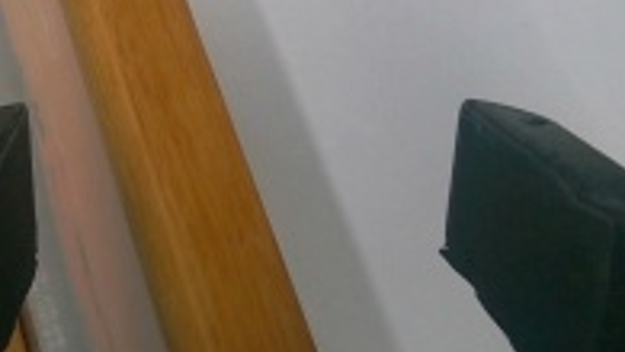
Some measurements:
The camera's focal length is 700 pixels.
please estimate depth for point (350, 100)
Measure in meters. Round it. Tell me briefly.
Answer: Along the camera's viewing axis, point (350, 100) is 0.24m out.
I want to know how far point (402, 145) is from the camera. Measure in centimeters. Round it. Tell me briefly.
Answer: Point (402, 145) appears at a camera distance of 24cm.
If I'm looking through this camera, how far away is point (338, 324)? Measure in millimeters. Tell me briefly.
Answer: Measured from the camera, point (338, 324) is 226mm away.
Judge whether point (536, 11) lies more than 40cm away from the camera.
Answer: no
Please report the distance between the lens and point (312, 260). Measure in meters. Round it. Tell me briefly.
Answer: The range from the camera to point (312, 260) is 0.23m.
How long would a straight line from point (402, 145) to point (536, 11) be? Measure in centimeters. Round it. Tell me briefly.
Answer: The actual distance between point (402, 145) and point (536, 11) is close to 8cm.
